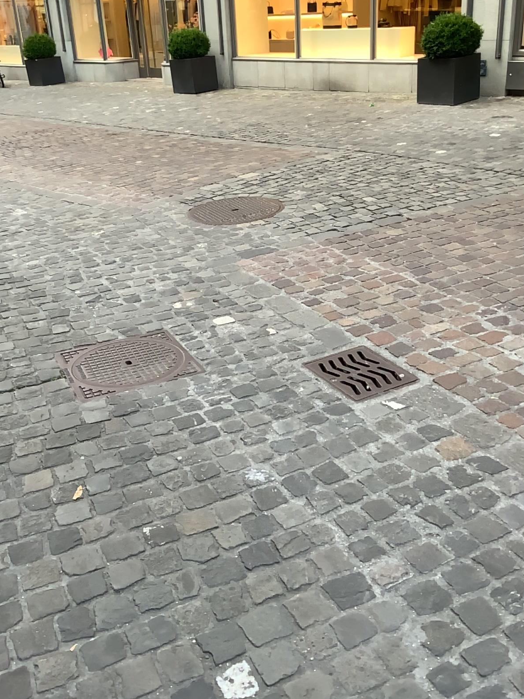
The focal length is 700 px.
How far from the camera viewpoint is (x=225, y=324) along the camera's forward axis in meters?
3.34

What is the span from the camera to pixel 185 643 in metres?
1.64

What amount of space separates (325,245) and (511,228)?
3.83 feet

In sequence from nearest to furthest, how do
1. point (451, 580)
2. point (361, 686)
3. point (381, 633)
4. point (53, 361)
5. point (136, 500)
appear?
point (361, 686)
point (381, 633)
point (451, 580)
point (136, 500)
point (53, 361)

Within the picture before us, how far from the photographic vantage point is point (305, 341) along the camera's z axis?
3.12m

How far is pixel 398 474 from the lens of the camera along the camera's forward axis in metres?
2.18

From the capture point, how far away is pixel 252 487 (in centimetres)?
217

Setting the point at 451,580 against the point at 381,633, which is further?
the point at 451,580

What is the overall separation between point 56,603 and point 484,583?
1.05 m

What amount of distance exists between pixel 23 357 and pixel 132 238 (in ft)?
5.96

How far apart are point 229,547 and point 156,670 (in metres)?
0.42

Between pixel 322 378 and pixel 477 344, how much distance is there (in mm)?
697

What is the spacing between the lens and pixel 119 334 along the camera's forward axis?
3.28m

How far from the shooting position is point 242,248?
4.40 metres

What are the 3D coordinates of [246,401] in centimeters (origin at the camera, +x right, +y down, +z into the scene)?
(-6, 19, 266)

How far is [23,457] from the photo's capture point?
7.78 feet

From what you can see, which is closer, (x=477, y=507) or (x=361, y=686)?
(x=361, y=686)

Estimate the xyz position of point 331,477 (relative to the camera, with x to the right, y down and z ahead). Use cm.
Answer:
(22, 39, 219)

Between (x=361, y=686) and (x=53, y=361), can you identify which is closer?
(x=361, y=686)

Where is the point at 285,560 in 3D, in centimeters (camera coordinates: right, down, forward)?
(6, 55, 187)

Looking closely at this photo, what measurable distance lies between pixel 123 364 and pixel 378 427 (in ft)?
3.74

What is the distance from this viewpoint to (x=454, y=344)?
2964 millimetres

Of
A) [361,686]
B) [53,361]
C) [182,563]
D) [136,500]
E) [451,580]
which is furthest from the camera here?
[53,361]
